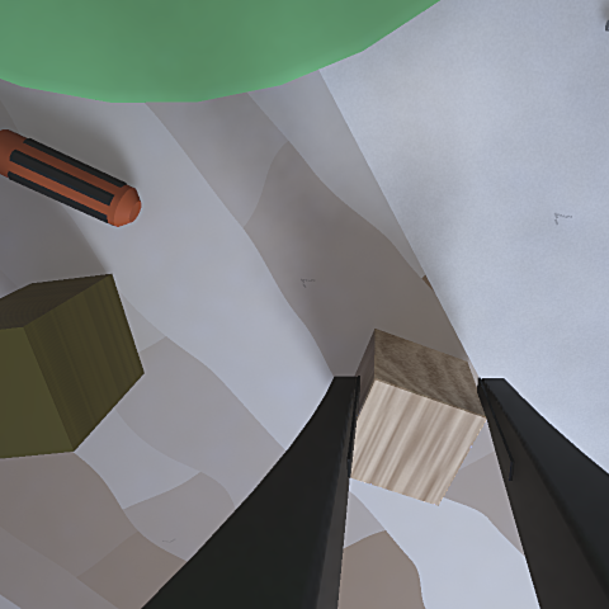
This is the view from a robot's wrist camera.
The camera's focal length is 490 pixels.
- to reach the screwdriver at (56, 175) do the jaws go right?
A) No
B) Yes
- A)
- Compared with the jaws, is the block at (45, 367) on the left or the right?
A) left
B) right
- A)
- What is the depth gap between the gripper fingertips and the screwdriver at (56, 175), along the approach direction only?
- 1.0 cm
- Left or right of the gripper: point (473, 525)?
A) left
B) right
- B)
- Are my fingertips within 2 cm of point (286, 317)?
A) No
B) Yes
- A)
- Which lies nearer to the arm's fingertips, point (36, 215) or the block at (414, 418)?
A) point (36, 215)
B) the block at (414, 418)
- B)
